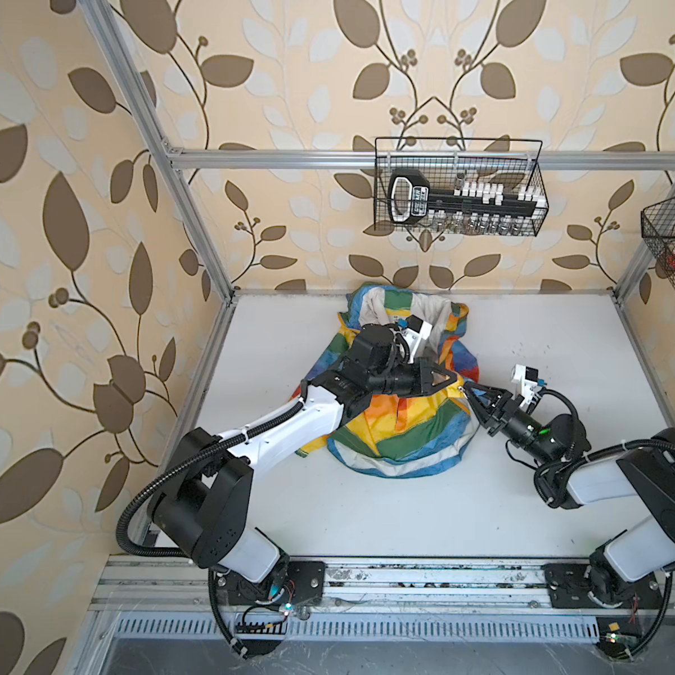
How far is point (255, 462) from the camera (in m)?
0.465
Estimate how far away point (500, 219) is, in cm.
87.8
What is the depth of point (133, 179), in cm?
85.5
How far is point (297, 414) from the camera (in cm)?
54.9
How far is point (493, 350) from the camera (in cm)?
109.8
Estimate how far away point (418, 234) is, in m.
1.105
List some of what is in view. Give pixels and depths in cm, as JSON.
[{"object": "rainbow coloured jacket white lining", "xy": [430, 434], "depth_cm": 91.8}, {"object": "black white tool in basket", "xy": [410, 197], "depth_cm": 84.4}]
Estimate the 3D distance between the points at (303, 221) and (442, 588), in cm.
88.6
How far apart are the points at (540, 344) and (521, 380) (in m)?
0.345
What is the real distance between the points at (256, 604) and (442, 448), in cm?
44.5
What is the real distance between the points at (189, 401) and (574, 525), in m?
0.935
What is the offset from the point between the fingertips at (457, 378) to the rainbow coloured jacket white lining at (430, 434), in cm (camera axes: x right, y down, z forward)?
-3.9, 13.8, 13.6
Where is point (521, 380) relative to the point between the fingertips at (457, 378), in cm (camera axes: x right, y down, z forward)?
12.4, 0.4, 0.8
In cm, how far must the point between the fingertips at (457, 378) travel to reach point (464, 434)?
17.8
